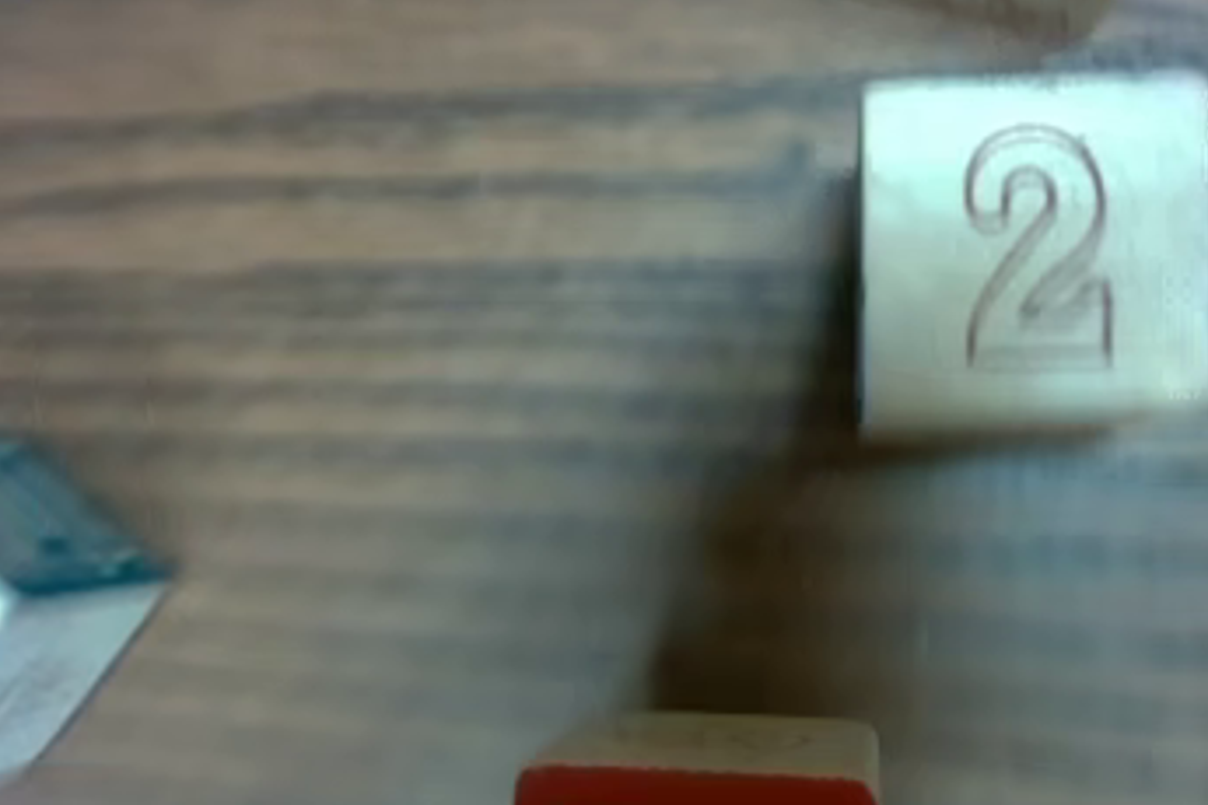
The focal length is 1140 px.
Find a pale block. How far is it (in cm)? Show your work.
Location: (1034, 176)
Edges: (1038, 78), (1038, 428)
Size in the image = 428 − 78 = 350 px
Actual size ≈ 3.0 cm
Depth = focal length × actual size ÷ size in the image = 1140 × 3.0 ÷ 350 = 9.8 cm
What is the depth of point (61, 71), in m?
0.143
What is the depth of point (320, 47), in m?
0.139
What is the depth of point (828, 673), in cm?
13.1
